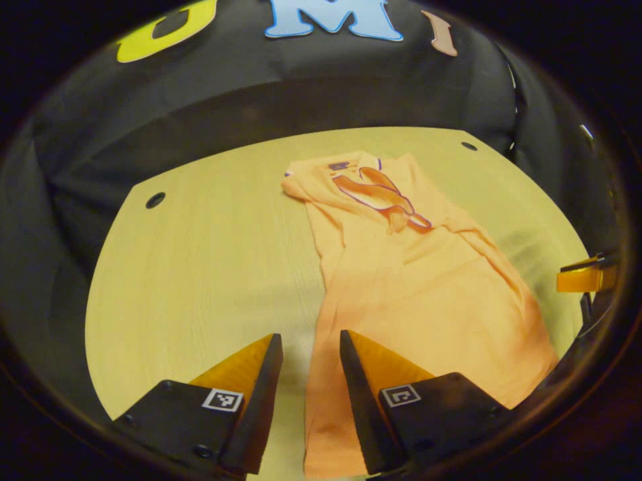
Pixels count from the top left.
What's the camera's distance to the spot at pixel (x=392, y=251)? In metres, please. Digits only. 0.242
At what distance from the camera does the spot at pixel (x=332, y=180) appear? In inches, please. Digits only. 12.9
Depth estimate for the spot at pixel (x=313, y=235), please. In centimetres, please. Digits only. 26.9
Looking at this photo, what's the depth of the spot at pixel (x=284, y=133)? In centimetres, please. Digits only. 47.4
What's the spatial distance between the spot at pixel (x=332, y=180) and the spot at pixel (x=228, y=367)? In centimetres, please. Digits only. 31.0
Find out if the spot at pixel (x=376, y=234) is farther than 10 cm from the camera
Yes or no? yes
